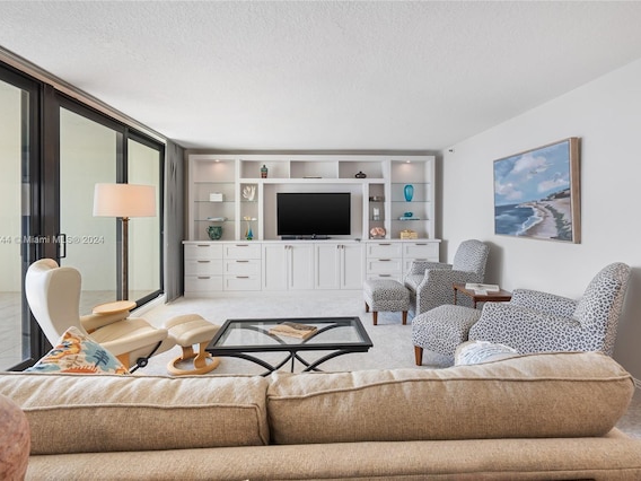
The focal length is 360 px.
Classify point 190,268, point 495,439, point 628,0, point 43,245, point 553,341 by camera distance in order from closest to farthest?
point 495,439 < point 628,0 < point 553,341 < point 43,245 < point 190,268

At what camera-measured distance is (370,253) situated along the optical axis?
5602 mm

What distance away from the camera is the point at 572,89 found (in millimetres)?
2965

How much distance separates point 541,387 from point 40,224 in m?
3.39

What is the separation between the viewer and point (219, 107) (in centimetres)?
344

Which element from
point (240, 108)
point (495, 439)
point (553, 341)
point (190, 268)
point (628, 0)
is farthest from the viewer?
point (190, 268)

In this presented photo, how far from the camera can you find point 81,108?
324 cm

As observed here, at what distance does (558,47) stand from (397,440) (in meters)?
2.56

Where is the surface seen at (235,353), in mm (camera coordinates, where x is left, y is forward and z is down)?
(518, 2168, 689)

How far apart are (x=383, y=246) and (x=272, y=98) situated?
3114mm

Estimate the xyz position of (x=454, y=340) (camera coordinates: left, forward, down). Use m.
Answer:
(-0.99, 2.63, 0.74)

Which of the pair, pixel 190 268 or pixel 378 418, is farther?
pixel 190 268

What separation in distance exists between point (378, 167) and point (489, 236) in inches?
91.4

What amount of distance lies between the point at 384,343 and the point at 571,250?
1814mm

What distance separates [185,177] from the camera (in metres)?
5.70

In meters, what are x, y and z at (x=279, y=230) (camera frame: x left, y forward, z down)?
(0.66, 5.75, -0.16)

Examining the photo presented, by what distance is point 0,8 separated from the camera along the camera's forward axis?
1.86 meters

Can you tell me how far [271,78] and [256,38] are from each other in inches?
23.3

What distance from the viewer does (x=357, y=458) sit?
2.26 feet

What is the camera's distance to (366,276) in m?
5.61

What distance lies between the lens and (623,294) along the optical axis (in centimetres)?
215

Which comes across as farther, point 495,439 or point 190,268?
point 190,268

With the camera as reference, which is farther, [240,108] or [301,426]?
[240,108]
